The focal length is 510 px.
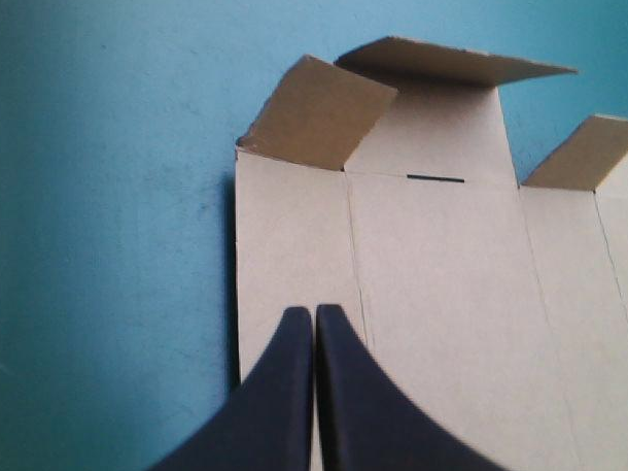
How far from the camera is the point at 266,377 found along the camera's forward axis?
0.283 feet

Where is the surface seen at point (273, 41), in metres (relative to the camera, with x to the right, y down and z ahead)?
(-0.036, -0.170, 0.438)

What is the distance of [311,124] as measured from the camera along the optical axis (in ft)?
1.174

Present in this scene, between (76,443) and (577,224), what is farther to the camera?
(577,224)

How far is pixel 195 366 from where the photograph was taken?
13.06 inches

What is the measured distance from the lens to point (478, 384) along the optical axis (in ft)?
1.336

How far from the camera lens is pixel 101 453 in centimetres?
29.7

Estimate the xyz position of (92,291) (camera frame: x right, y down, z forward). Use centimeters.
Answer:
(-13.9, 3.5, 32.2)

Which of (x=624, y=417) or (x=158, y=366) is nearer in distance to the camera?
(x=158, y=366)

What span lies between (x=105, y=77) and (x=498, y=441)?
400mm

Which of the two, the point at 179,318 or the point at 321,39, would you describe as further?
the point at 321,39

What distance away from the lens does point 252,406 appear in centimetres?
7.8

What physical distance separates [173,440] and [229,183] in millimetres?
176

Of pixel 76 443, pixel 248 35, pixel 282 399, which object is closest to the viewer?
pixel 282 399

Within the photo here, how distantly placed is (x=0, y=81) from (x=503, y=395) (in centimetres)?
43.4

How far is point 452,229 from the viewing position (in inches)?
17.55

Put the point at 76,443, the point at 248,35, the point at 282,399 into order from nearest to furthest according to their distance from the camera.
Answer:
the point at 282,399, the point at 76,443, the point at 248,35

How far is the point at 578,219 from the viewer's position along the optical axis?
507mm

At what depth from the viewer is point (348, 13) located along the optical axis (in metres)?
0.482

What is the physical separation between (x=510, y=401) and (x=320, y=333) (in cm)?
36.5

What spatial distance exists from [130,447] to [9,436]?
0.064 meters

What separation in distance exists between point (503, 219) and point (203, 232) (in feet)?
0.907

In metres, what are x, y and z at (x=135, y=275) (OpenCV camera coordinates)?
(-0.117, 0.026, 0.335)
